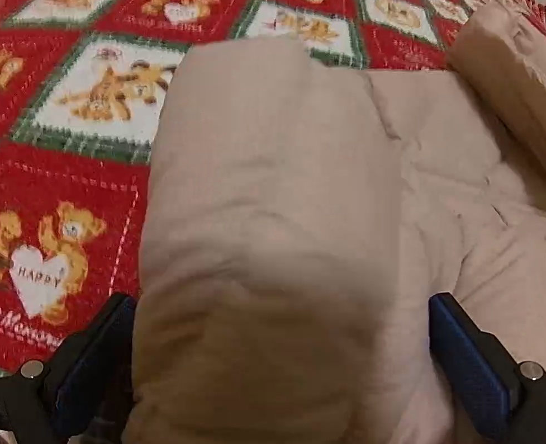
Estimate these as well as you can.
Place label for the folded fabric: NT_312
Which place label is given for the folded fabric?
NT_312

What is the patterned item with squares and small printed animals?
a teddy-bear quilt or blanket

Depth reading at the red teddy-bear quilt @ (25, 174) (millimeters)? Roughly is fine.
About 116 millimeters.

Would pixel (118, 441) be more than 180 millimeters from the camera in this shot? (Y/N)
N.

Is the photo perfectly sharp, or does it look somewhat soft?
The photo looks somewhat soft, with fine detail smeared.

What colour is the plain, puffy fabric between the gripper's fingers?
beige or pinkish tan

